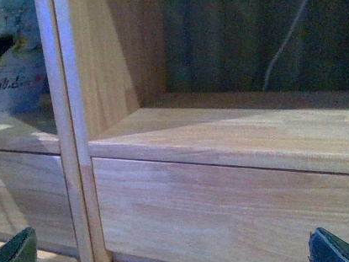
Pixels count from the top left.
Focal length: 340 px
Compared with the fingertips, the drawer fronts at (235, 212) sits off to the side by 9 cm to the right.
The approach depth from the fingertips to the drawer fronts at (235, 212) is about 20 cm.
